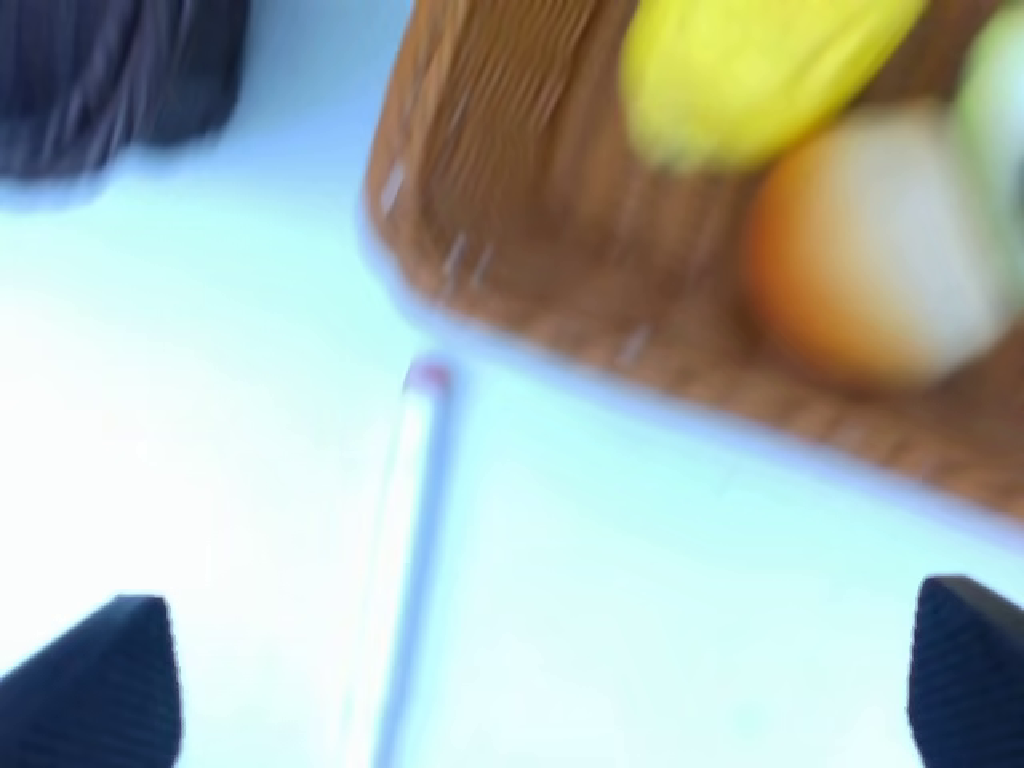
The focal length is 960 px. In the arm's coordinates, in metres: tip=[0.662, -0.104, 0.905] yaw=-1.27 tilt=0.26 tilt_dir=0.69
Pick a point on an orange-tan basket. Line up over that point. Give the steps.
Orange-tan basket: pixel (549, 188)
Spot straight below the gripper: (583, 389)
Error right in the picture ≈ -0.010 m
Error up in the picture ≈ 0.065 m
Picture right, in the arm's axes = (cos(yaw), sin(yaw)) = (cos(-1.27), sin(-1.27)) = (0.296, -0.955)
Picture up, in the arm's axes = (-sin(yaw), cos(yaw)) = (0.955, 0.296)
Move = error right × picture right + error up × picture up = -0.010 × (0.296, -0.955) + 0.065 × (0.955, 0.296) = (0.059, 0.029) m
New position = tip + move = (0.662, -0.104) + (0.059, 0.029) = (0.721, -0.075) m
Distance to move = √(0.059² + 0.029²) = 0.066 m
Lined up already (within 0.02 m)? 0.066 ≥ 0.02, so no
